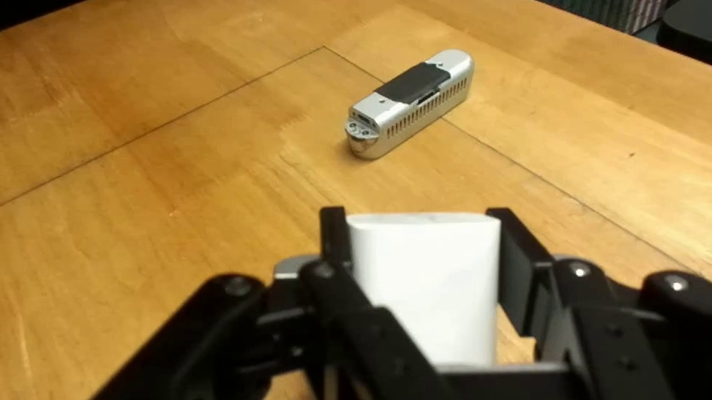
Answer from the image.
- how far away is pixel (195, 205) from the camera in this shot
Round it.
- 27cm
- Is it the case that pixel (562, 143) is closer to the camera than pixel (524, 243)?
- No
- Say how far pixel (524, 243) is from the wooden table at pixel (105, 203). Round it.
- 22cm
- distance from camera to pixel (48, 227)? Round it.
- 27cm
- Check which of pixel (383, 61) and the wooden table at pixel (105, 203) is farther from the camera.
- Pixel (383, 61)
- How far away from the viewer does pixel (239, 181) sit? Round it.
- 28cm
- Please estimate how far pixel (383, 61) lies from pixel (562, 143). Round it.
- 13cm
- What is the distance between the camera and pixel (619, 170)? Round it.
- 27cm
